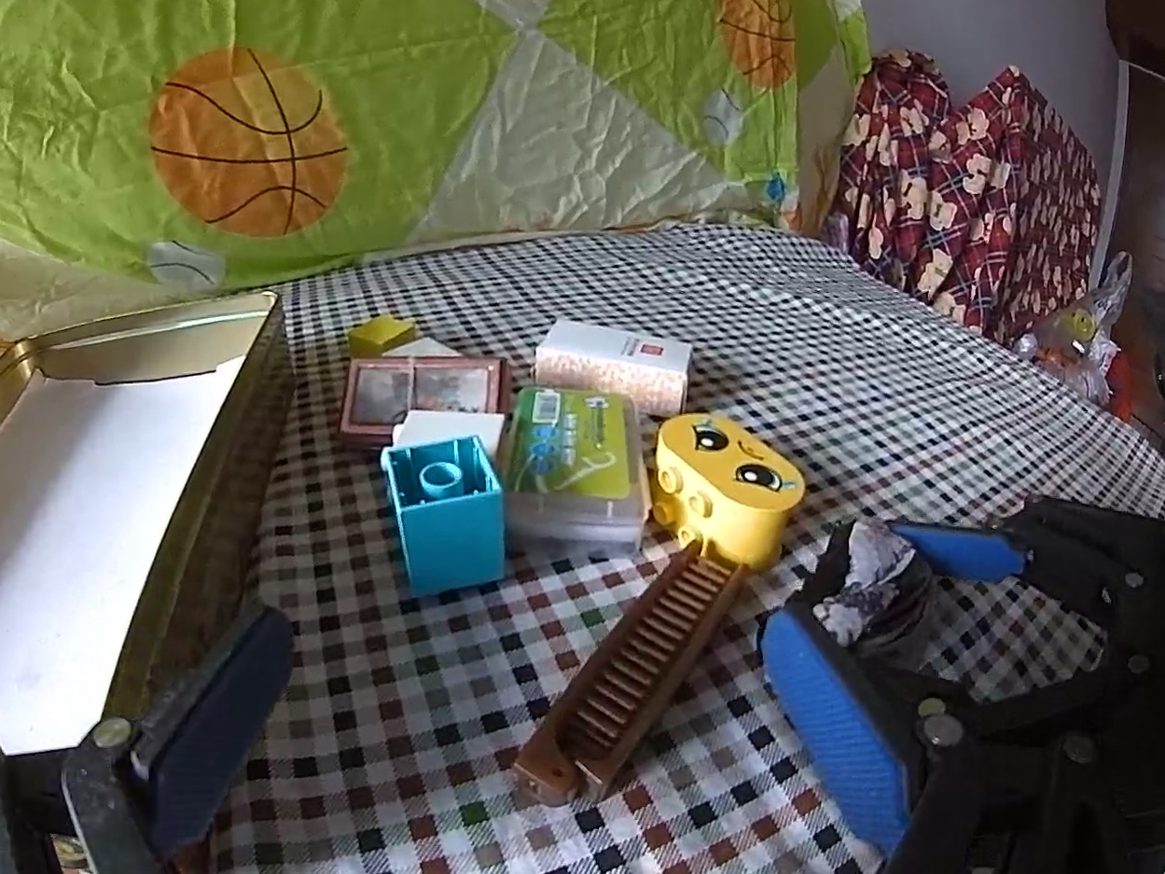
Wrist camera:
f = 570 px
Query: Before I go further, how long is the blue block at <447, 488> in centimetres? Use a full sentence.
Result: Judging from the image, the blue block at <447, 488> is about 4.8 centimeters long.
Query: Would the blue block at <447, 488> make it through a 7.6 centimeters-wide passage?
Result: yes
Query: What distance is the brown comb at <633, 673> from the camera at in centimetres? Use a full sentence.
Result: As far as I can tell, the brown comb at <633, 673> is 14.5 centimeters from the camera.
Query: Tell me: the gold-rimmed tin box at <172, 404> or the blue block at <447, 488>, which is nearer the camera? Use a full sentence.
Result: Between the gold-rimmed tin box at <172, 404> and the blue block at <447, 488>, the one more in the foreground is the blue block.
